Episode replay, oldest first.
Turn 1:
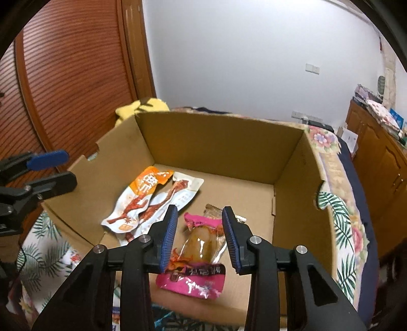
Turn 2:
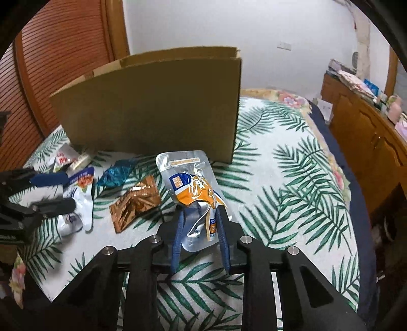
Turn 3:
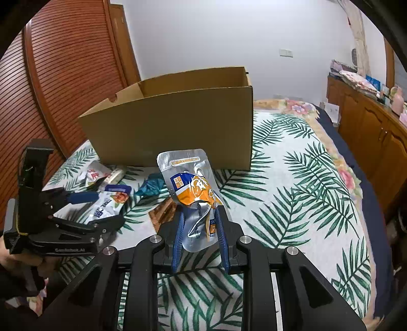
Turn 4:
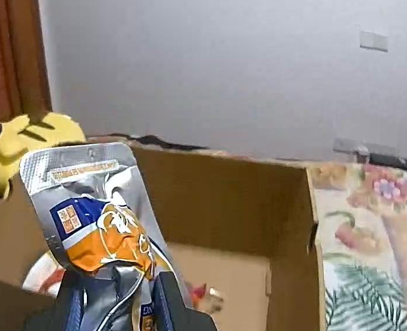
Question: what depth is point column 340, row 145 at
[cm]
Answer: 201.8 cm

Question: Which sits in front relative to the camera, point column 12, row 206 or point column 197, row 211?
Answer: point column 12, row 206

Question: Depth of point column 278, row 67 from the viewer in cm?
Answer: 190.0 cm

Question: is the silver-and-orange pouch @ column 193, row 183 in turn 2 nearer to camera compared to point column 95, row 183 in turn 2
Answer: yes

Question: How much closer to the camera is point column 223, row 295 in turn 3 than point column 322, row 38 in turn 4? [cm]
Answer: 167.3 cm

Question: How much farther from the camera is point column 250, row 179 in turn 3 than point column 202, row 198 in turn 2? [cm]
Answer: 9.6 cm

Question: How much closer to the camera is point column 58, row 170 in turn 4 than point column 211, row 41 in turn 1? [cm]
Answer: 117.8 cm

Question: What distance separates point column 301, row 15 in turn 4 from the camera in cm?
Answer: 175.1 cm

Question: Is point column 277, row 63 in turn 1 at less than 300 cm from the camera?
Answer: yes

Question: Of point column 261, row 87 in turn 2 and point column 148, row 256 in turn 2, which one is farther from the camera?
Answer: point column 261, row 87 in turn 2

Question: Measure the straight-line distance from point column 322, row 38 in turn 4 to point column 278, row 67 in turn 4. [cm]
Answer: 30.5 cm

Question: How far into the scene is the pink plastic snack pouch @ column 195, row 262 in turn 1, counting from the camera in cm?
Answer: 14.8 cm

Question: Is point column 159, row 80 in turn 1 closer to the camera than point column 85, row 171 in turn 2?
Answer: no

